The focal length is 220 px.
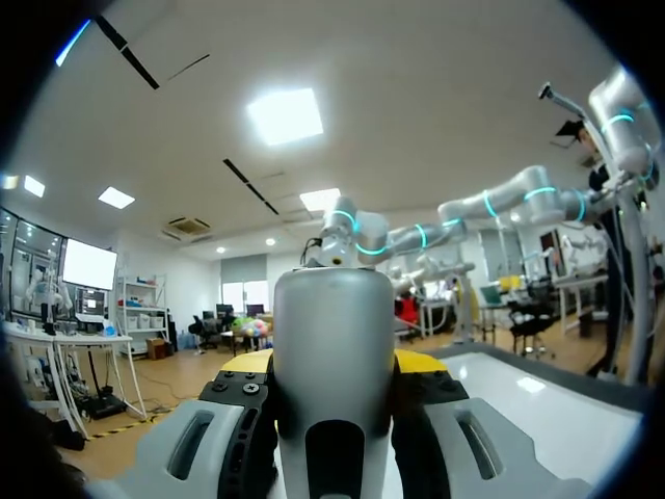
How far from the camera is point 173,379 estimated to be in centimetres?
198.1

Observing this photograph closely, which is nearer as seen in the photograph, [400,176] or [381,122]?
[381,122]

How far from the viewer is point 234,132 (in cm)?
179.2

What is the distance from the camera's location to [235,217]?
364.3 centimetres

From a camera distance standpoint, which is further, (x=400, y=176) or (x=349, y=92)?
(x=400, y=176)

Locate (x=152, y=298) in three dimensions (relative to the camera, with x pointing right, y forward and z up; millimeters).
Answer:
(-3963, 3399, -886)

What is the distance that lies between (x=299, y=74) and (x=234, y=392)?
1.99 m

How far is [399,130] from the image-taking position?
6.737 ft

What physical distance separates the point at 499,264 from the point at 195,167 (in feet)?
20.08

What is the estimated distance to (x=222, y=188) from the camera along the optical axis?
2703mm

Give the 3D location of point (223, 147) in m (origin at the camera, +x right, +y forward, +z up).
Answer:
(-1.241, 1.950, 1.202)

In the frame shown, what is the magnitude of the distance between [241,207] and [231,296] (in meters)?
2.90

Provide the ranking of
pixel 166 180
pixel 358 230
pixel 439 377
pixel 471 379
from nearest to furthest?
pixel 439 377 < pixel 471 379 < pixel 358 230 < pixel 166 180

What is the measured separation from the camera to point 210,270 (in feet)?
17.42

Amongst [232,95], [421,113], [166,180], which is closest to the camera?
[232,95]

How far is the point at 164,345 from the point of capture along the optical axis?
3.02 meters

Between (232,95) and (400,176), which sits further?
(400,176)

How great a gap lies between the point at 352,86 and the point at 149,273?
4.95 metres

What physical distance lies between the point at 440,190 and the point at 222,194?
3503mm

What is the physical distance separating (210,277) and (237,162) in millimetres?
4127

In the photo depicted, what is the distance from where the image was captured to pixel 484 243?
4572 millimetres

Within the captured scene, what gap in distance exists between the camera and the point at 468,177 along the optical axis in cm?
292.4

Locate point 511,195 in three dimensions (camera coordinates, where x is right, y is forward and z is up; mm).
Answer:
(557, 523, 197)
